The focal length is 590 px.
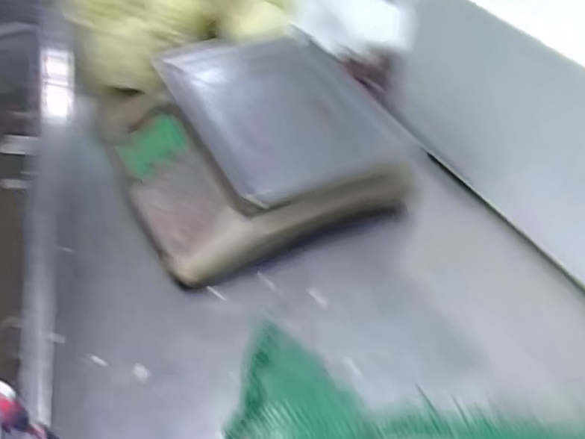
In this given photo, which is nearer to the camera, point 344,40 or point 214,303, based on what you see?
point 214,303

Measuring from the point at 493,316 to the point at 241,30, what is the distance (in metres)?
0.62

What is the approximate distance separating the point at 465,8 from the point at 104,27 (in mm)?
569

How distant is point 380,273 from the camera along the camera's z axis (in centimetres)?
76.5

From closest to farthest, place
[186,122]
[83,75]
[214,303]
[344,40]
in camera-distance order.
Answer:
[214,303]
[186,122]
[83,75]
[344,40]

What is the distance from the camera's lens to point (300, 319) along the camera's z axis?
0.70 meters

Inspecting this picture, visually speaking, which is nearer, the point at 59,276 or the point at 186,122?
the point at 59,276

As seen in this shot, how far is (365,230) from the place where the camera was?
790 mm

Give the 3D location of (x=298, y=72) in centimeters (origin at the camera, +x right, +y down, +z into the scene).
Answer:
(0.8, -20.9, 83.6)

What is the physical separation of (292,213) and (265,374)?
0.615ft

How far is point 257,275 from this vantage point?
0.72 meters

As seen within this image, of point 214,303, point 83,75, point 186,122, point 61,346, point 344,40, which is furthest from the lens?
point 344,40

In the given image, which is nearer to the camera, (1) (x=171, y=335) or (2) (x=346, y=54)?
(1) (x=171, y=335)

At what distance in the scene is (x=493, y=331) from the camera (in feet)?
2.39

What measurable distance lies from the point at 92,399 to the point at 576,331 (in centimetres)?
56.1

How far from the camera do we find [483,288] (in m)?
0.77

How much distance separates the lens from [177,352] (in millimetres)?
642

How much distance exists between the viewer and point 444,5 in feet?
2.41

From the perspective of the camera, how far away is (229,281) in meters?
0.71

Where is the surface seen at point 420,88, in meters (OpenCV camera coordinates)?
(0.199, -0.204, 0.912)

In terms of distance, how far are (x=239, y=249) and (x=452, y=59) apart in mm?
395

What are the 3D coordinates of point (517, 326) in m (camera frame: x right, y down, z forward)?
(0.279, 0.133, 0.726)

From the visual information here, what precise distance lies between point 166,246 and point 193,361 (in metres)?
0.16
